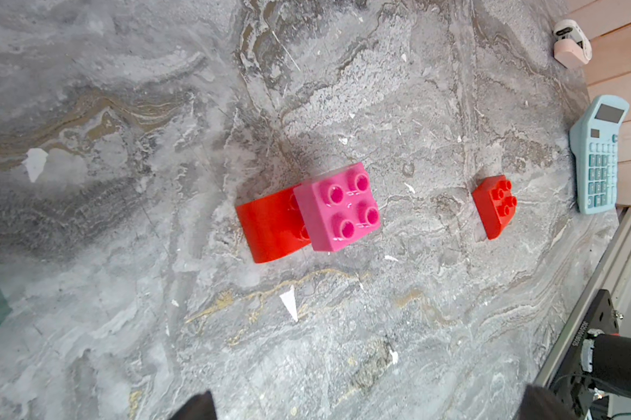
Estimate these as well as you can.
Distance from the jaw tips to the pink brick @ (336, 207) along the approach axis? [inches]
3.5 inches
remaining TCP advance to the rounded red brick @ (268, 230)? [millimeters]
100 millimeters
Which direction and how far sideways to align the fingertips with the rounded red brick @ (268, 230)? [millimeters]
52 millimeters left
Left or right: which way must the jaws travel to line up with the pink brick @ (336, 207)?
left
